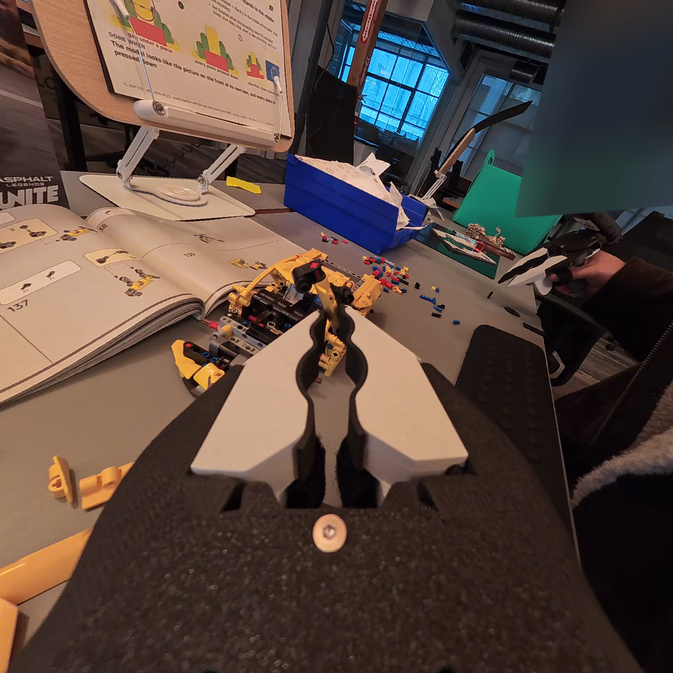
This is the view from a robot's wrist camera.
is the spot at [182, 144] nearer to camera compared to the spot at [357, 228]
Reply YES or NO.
NO.
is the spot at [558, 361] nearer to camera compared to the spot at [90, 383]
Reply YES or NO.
NO.
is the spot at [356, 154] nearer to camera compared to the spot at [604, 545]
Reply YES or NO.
NO.
